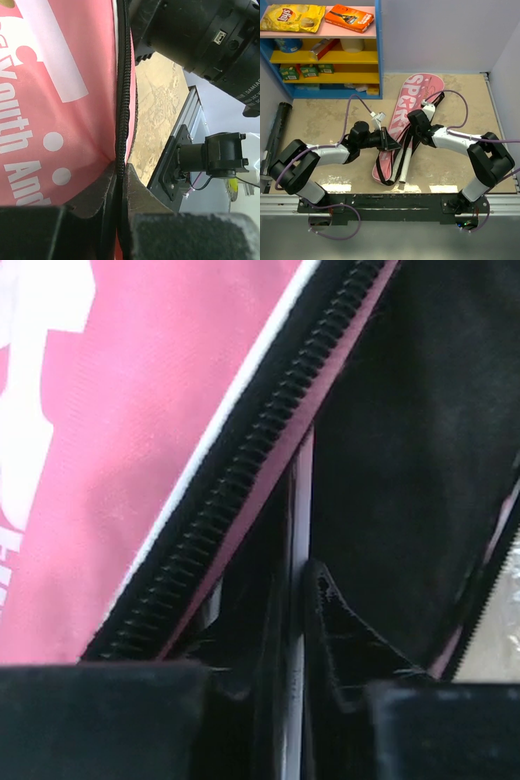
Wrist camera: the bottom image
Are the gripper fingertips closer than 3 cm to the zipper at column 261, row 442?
no

